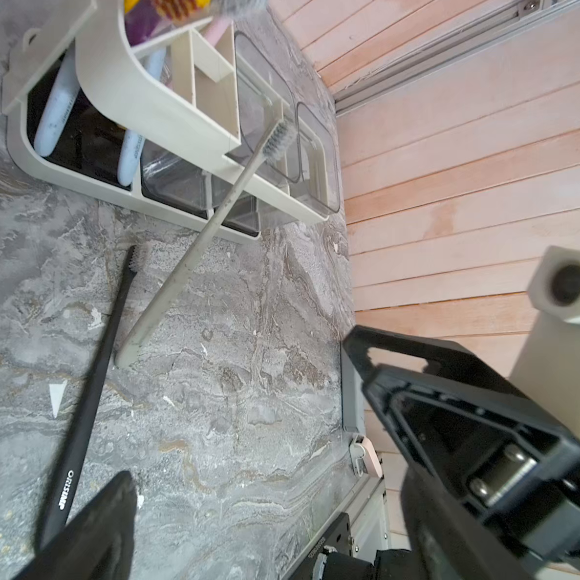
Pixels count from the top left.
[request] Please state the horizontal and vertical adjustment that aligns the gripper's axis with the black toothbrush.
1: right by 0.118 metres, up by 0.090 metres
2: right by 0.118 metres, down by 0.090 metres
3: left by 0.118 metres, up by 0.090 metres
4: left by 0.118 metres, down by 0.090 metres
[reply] 4
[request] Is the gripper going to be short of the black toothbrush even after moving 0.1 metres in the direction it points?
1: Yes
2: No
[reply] 2
